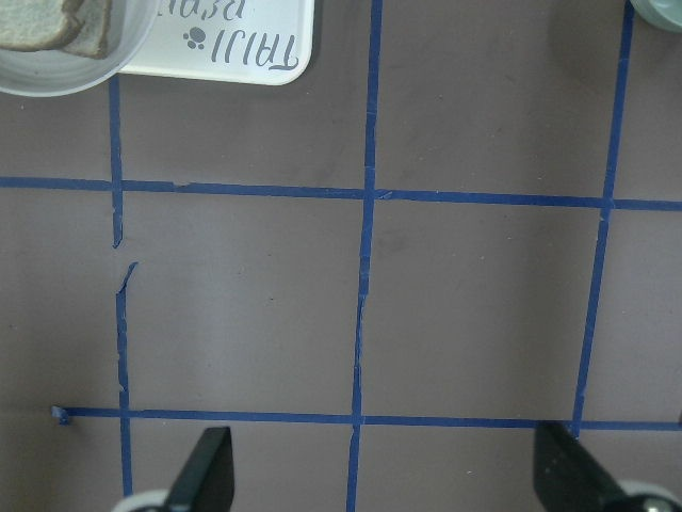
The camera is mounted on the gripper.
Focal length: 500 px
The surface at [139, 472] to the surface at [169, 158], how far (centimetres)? roughly 33.5 cm
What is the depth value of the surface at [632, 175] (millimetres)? roughly 487 mm
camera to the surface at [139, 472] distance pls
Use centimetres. roughly 53.1 cm
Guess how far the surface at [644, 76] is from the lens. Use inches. roughly 18.5 in
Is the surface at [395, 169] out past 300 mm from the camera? yes
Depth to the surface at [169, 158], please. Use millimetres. roughly 473 mm
